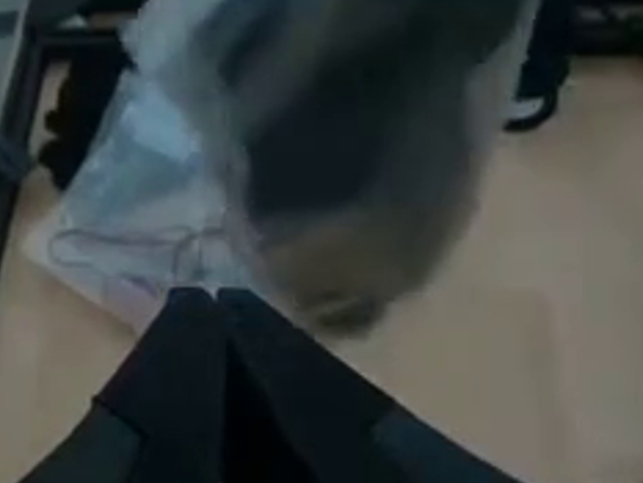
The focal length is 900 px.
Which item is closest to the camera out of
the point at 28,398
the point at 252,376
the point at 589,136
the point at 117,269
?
the point at 252,376

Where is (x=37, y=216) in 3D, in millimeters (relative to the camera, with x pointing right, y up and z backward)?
(-192, 16, -583)

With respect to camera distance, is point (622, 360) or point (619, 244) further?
point (619, 244)

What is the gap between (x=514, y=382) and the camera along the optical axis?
541mm

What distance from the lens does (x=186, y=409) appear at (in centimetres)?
7.4

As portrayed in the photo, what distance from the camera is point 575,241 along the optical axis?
1.951 ft

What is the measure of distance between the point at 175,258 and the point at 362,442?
0.501 metres

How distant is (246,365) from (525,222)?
1.739ft

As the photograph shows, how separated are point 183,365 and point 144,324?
1.540ft

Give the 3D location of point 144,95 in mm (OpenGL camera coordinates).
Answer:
(-122, 101, -605)

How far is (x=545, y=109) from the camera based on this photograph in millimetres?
645

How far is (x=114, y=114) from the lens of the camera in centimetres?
60.1

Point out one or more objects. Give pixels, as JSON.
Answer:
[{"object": "hanging bag", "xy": [362, 26]}]

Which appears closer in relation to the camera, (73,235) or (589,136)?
(73,235)

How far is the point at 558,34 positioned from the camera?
0.643 metres

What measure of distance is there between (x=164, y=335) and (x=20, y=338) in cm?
48.4

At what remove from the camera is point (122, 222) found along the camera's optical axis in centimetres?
57.2

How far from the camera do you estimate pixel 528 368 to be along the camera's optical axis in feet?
1.795
